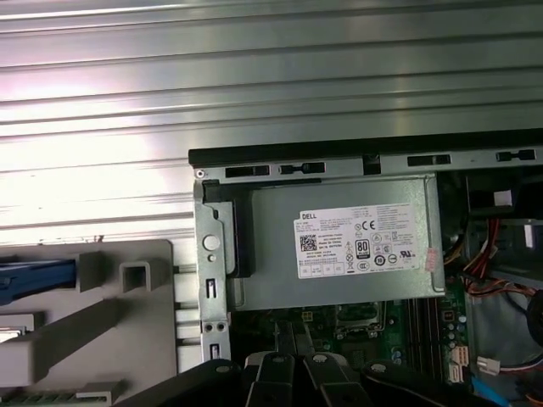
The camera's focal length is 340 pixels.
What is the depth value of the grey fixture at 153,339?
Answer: 36.0 centimeters.
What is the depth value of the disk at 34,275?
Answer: 27.1 centimeters.
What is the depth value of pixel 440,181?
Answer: 26.9 centimeters.
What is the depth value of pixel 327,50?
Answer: 38.2 centimeters.
